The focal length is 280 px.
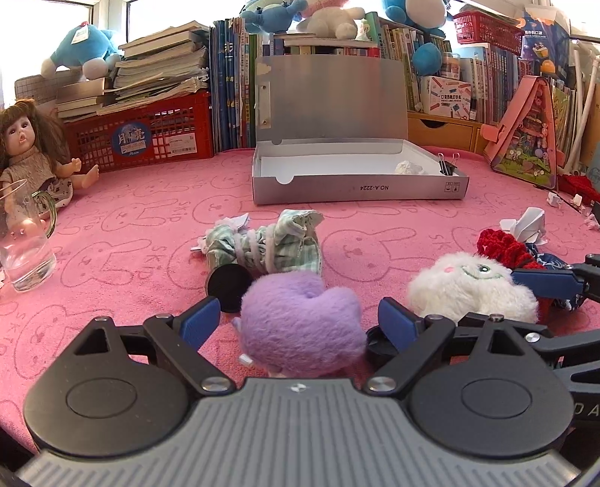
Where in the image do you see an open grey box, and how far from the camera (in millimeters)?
[356, 187], 330 millimeters

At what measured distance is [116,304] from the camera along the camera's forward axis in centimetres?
18.7

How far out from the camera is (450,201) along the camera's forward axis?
0.35m

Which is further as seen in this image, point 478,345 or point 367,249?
point 367,249

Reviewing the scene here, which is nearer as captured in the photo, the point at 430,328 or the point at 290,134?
the point at 430,328

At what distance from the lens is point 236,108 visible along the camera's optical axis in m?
0.53

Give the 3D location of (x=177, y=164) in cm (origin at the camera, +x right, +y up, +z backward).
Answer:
(-25.1, 14.5, -52.3)

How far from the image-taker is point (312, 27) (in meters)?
0.51

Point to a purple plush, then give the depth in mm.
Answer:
[300,318], 138 mm

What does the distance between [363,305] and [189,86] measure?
43.7cm

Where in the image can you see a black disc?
(229, 287)

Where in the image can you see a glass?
[26,247]

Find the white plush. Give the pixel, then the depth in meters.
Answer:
[473,285], 0.150 meters

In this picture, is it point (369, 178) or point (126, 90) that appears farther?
point (126, 90)

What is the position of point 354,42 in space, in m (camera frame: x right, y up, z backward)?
(0.117, 0.415, -0.490)

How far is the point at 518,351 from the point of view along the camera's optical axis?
2.53 inches

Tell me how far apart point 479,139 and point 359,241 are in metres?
0.55

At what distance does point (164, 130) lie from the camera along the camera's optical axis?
512mm

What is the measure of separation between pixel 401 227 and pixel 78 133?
0.70m

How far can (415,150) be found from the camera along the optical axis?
485 mm

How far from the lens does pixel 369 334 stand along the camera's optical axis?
15.5 cm

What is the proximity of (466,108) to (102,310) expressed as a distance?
768 millimetres
